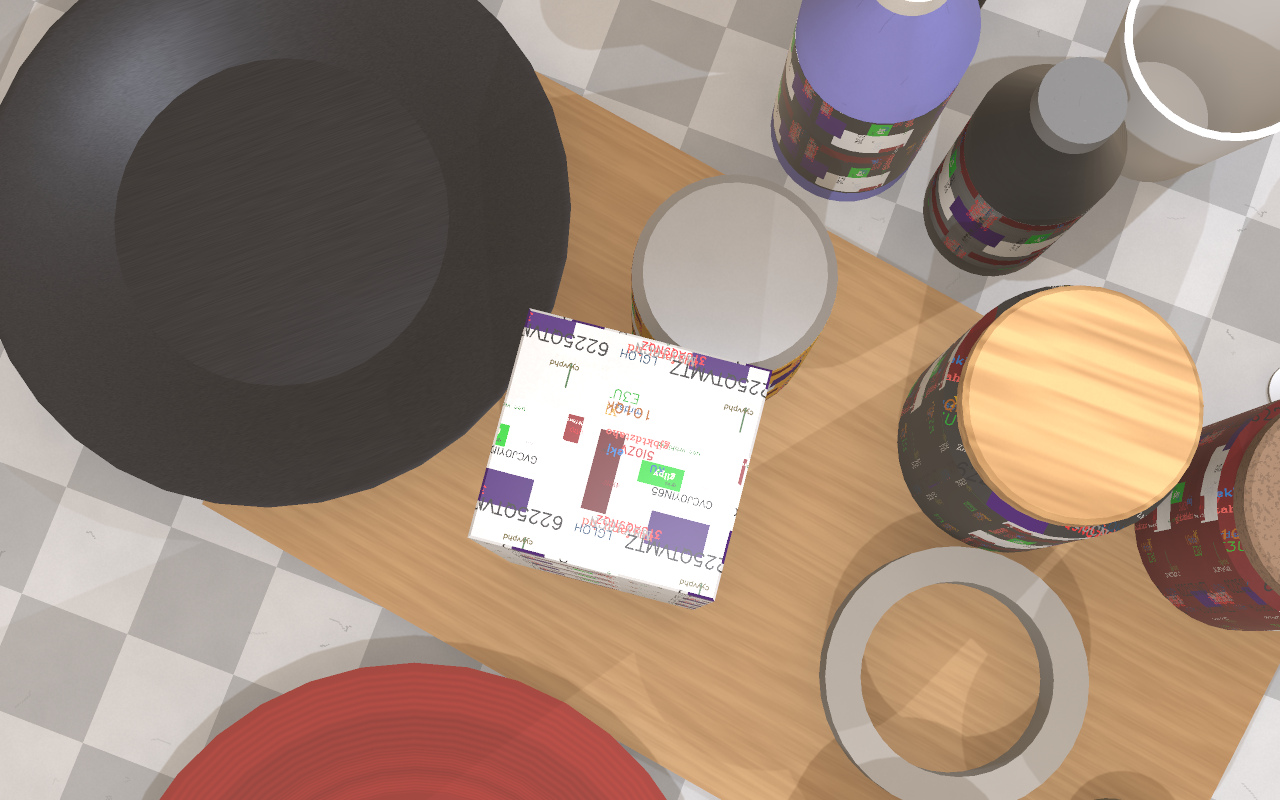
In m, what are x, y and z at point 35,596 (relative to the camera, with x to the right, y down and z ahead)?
(-0.247, 0.080, 0.743)

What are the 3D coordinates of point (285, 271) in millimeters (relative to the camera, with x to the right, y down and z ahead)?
(-147, -53, 754)

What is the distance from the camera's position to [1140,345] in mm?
618

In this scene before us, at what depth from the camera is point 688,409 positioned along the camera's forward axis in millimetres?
553

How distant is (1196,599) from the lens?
2.300ft

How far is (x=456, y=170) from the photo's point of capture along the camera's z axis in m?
0.758

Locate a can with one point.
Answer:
(735,274)

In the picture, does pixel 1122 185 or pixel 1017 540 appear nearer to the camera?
pixel 1017 540

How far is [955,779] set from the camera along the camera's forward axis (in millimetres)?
709

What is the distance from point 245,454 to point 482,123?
167 millimetres

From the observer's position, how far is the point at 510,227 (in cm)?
74.7

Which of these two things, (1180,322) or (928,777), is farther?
(1180,322)

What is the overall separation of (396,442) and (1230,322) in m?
0.349

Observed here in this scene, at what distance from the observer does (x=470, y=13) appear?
751 mm

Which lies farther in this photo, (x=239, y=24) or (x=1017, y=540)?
(x=239, y=24)

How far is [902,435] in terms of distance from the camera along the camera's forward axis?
2.396 feet

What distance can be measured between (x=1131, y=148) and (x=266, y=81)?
357mm

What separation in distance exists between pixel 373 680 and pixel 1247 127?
1.340ft
